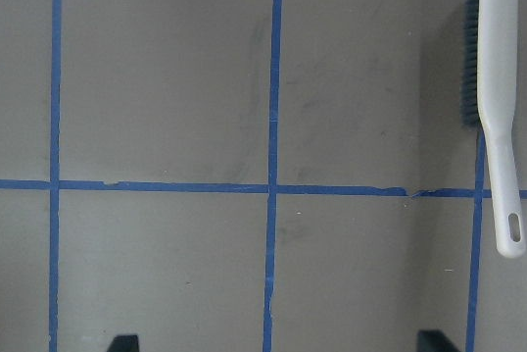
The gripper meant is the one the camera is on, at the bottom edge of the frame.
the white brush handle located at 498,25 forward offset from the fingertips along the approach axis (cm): 31.7
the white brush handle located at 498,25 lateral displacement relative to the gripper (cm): right: 24.2
